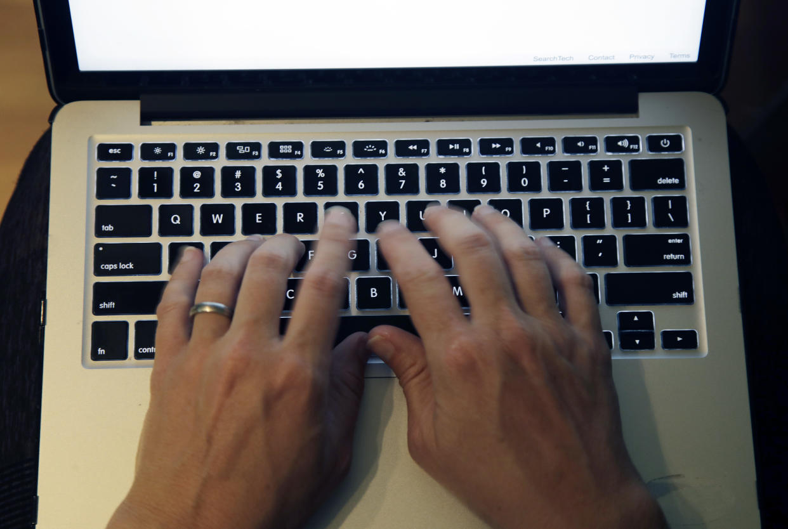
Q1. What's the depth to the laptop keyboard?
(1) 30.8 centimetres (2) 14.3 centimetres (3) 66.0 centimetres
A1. 1

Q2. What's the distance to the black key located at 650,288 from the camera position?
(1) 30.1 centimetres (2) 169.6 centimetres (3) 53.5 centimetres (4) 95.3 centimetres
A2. 1

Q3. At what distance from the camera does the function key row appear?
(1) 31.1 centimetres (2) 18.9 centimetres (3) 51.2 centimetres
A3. 1

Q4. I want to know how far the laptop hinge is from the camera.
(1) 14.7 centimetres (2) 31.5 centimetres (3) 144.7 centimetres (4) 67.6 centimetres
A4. 2

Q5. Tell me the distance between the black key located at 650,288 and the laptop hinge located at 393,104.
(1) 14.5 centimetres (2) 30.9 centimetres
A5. 1

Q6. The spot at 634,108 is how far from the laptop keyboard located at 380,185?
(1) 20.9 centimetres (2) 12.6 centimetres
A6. 2

